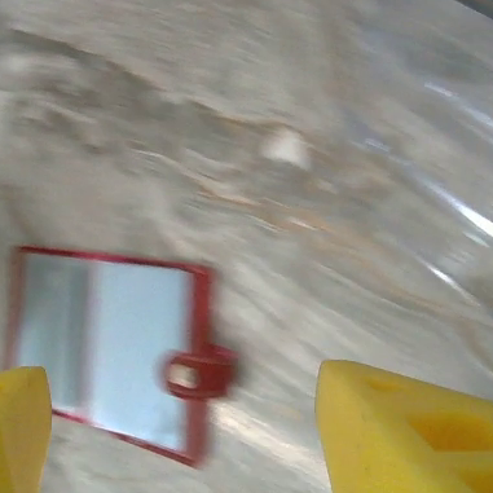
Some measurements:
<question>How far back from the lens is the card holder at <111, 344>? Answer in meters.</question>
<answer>It's about 0.303 meters away.</answer>
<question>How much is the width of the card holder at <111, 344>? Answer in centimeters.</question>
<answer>Just about 10.5 centimeters.</answer>
